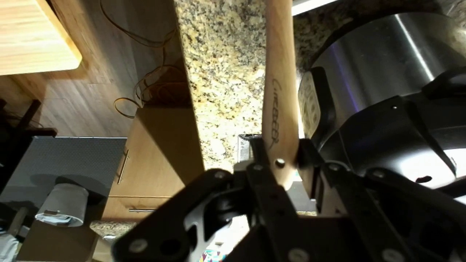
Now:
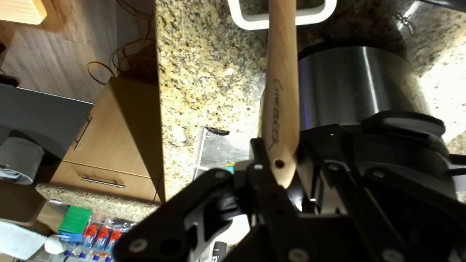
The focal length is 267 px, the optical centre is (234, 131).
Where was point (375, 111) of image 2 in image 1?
[430, 76]
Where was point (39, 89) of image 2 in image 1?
[75, 134]
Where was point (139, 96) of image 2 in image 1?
[166, 121]
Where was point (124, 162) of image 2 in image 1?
[165, 187]
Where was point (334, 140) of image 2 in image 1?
[398, 112]
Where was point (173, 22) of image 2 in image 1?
[198, 36]
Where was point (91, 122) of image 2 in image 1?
[128, 155]
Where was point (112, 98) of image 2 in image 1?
[142, 129]
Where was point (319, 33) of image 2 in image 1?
[347, 12]
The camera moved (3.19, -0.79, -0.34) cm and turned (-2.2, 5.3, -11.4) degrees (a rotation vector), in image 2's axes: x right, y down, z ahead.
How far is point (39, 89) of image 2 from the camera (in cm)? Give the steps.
In image 1: (75, 134)
Lens distortion: small
Corrected for the turn = (75, 134) rotated by (2.2, -5.3, 11.4) degrees = (43, 88)
Parallax in x = 43 - 39 = 4 px, too small to triangulate
Estimated depth: about 200.9 cm
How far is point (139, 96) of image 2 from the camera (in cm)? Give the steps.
In image 1: (166, 121)
Lens distortion: small
Corrected for the turn = (166, 121) rotated by (2.2, -5.3, 11.4) degrees = (143, 94)
Parallax in x = 143 - 139 = 4 px, too small to triangulate
Estimated depth: about 161.2 cm
